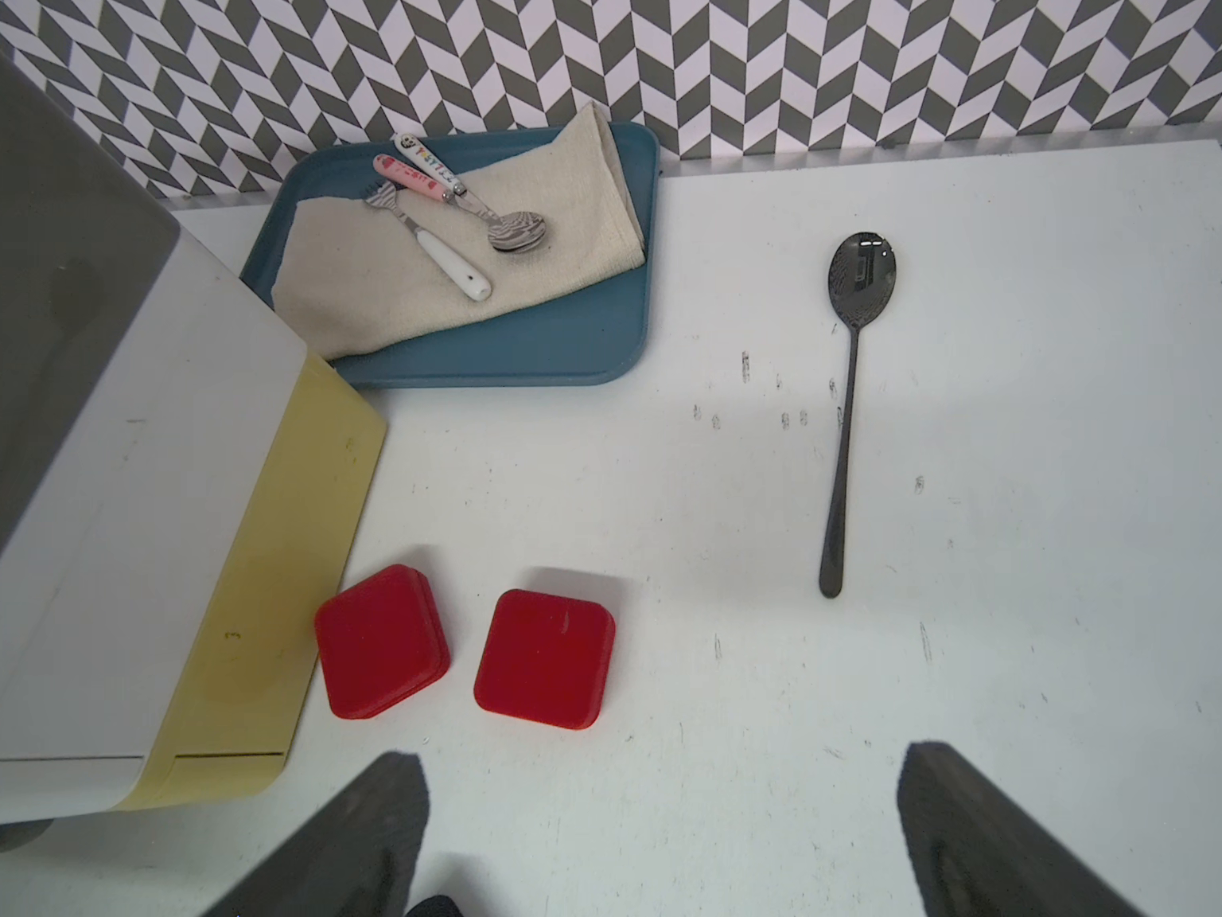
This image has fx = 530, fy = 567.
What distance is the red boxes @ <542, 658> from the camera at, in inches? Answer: Approximately 10.3 inches.
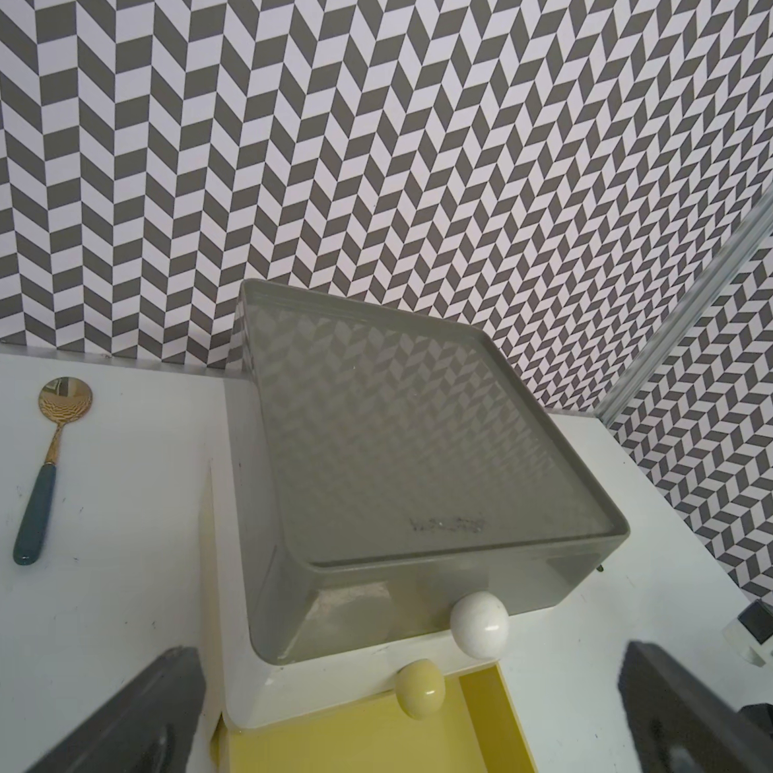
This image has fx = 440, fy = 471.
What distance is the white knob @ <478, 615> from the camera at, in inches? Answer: Approximately 8.3 inches.
